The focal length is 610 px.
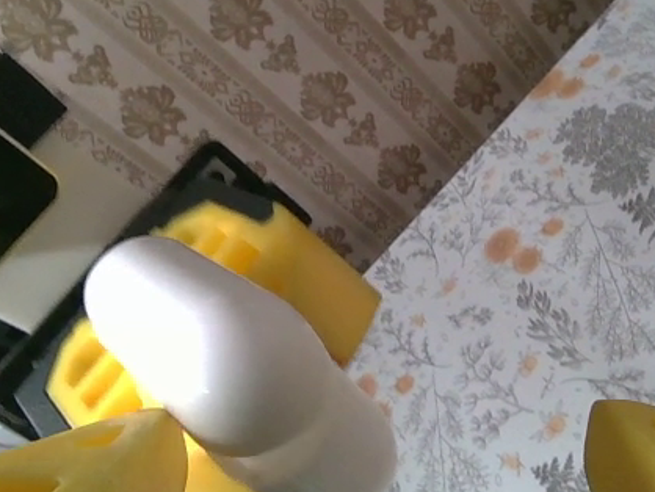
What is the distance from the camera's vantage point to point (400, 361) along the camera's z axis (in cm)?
61.0

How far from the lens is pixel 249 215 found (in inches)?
5.56

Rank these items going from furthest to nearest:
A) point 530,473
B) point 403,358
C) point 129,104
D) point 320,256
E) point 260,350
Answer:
point 129,104, point 403,358, point 530,473, point 320,256, point 260,350

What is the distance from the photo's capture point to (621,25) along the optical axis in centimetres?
63.6

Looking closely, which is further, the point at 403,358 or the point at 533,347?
the point at 403,358

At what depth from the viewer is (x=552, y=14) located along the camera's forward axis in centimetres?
73.8

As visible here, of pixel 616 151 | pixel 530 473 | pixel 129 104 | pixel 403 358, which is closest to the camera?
pixel 530 473

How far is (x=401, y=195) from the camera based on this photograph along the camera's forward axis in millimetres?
792

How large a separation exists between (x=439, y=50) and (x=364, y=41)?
98 millimetres

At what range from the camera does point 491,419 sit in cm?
49.4

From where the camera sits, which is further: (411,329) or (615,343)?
(411,329)

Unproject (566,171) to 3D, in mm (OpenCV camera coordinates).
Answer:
(235, -73, 580)

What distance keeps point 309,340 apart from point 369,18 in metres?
0.654

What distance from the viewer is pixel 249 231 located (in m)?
0.139

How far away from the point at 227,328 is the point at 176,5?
2.016ft

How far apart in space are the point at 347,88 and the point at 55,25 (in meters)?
0.310

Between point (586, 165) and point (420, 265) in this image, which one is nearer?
point (586, 165)

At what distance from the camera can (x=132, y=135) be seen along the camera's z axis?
67.1 centimetres

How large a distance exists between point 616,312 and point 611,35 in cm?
35.1

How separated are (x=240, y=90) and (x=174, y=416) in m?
0.626

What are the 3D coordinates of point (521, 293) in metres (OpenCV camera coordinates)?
(0.174, 0.043, 0.541)

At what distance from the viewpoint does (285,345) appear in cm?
8.6

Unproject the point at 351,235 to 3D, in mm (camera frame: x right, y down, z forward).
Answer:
(33, -14, 798)
